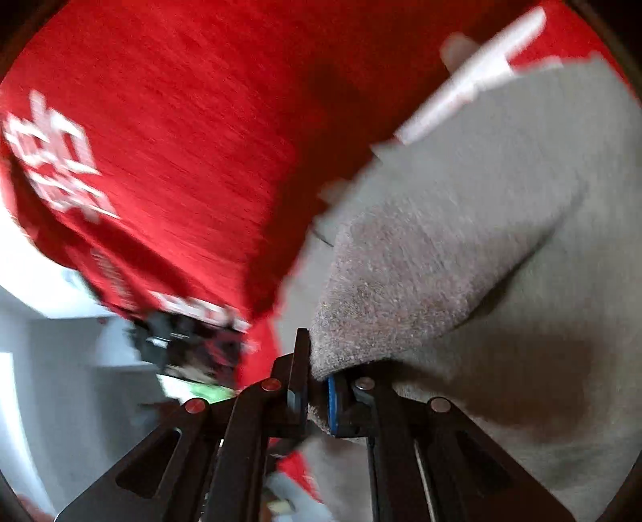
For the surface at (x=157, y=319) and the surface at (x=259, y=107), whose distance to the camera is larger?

the surface at (x=157, y=319)

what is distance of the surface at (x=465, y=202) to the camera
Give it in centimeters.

10.6 centimeters

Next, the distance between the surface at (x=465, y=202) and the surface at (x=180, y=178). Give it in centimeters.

24.0 centimeters

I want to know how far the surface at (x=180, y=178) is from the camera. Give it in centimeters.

20.6 centimeters

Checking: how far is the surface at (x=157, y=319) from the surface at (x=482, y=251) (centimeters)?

81.2 centimeters

